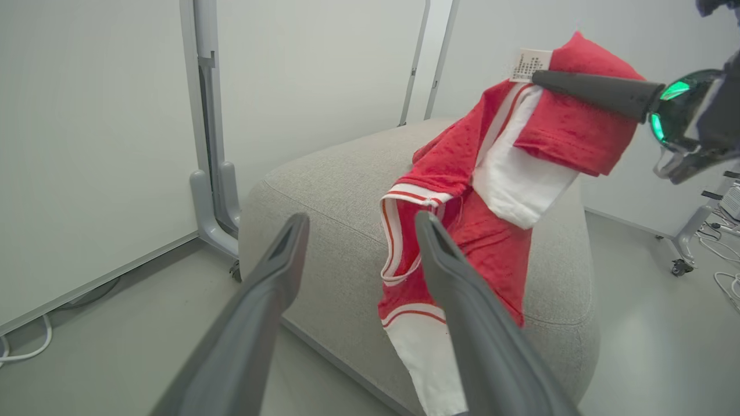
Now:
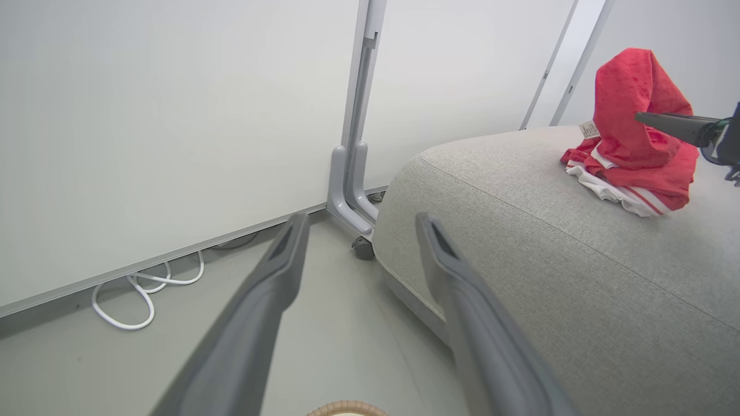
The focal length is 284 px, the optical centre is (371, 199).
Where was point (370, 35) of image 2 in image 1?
[206, 54]
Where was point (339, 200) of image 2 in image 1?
[210, 226]
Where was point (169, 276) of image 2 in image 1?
[7, 352]
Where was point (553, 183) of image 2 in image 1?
[374, 191]
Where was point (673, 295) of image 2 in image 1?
hidden
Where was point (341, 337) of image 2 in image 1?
hidden
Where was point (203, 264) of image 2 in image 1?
[50, 329]
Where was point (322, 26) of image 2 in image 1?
[138, 52]
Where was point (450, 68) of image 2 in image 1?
[311, 76]
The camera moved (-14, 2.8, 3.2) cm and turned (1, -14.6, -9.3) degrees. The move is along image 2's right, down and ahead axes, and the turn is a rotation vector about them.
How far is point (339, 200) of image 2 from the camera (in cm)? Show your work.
Match in image 1: (210, 226)
Lens distortion: small
With the camera's turn undone = (210, 226) rotated by (-1, 14.6, 9.3) degrees = (292, 210)
Parallax in x = 292 − 339 = -47 px
Pixels from centre = 292 − 371 = -79 px
Depth = (focal length × move right − pixels from centre × move ahead) / parallax = (284 × (-14) − (-79) × 3.2) / (-47) = (-3976 − (-252.8)) / (-47) = -3723.2 / (-47) = 79.2 cm
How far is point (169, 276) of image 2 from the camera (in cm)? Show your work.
Match in image 1: (7, 352)
Lens distortion: too large to triangulate
Depth ≈ 58.8 cm
